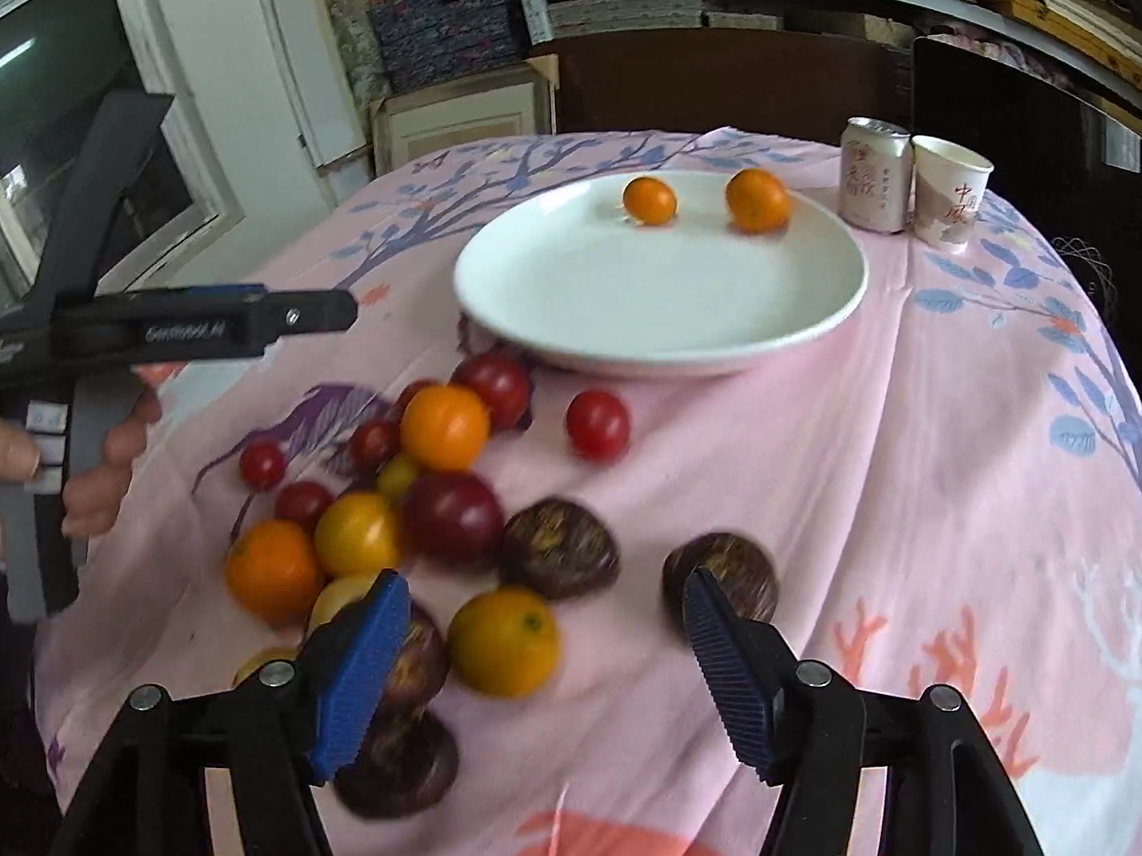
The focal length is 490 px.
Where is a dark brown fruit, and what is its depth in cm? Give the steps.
Position in the image: (555, 549)
Opposite edges: (502, 548), (618, 548)
Size in the image = 618 - 502 = 116 px
True size ≈ 4.1 cm
Depth = focal length × true size / size in the image = 490 × 4.1 / 116 = 17.3 cm
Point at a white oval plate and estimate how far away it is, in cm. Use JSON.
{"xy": [582, 286], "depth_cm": 30.4}
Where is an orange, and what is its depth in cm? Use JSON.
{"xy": [503, 639], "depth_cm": 13.7}
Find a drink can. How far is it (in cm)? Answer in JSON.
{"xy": [875, 185], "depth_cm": 27.9}
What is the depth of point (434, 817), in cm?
12.5
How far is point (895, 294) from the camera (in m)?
0.251
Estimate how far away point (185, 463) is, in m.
0.280
